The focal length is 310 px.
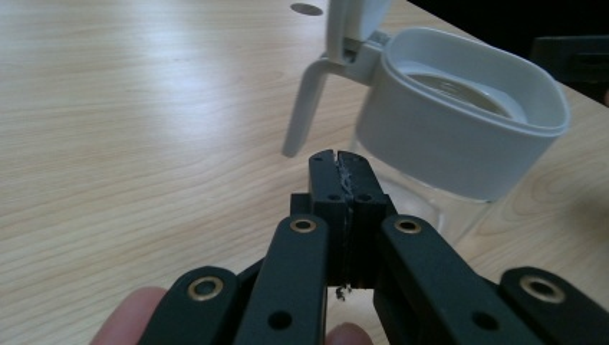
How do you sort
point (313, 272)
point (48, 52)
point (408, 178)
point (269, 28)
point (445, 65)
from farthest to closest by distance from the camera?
point (269, 28), point (48, 52), point (445, 65), point (408, 178), point (313, 272)

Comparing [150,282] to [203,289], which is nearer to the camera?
[203,289]

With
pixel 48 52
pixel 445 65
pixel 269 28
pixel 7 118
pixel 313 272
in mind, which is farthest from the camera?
pixel 269 28

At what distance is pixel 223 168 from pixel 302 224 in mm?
142

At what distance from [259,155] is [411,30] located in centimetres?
12.4

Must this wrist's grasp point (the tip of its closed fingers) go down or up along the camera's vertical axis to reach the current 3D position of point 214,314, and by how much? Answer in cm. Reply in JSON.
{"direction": "down", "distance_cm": 1.7}

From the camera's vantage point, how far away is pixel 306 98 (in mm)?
158

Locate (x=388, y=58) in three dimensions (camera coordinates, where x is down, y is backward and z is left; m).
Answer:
(-0.045, -0.123, -0.033)

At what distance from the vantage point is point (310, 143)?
9.59 inches

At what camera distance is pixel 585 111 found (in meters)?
0.39

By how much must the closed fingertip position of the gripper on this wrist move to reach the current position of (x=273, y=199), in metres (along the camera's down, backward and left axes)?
(0.009, -0.084, 0.029)

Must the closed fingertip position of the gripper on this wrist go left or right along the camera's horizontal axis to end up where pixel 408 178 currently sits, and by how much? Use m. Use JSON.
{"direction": "right", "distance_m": 0.037}

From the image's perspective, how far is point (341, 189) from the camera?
90 mm

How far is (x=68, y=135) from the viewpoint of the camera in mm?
205

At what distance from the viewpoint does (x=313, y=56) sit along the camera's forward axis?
35.3 centimetres

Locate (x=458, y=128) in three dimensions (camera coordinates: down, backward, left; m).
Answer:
(-0.016, -0.112, -0.055)

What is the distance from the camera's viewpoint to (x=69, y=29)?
0.30m

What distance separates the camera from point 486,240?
20.4 centimetres

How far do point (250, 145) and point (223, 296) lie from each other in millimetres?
177

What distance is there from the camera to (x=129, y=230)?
165mm

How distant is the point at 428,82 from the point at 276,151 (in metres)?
0.12

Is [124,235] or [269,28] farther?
[269,28]

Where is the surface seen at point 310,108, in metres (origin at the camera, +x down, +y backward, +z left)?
(-0.033, -0.162, -0.003)

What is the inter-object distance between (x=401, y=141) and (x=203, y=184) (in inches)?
4.97

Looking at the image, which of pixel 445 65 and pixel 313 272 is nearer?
pixel 313 272

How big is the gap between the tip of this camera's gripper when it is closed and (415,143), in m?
0.04

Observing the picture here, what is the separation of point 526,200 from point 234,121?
23.6cm
